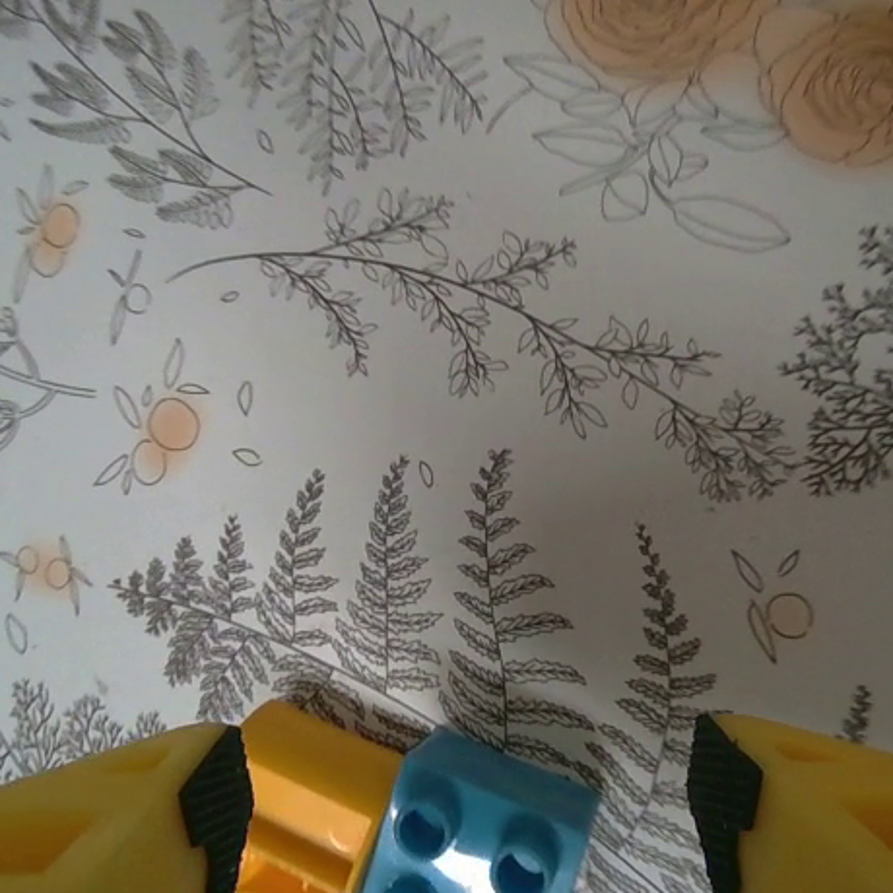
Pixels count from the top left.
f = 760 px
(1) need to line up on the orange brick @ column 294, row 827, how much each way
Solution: 2.9 cm left and 3.7 cm down to line up with the orange brick @ column 294, row 827.
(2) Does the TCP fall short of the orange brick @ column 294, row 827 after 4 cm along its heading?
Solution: no
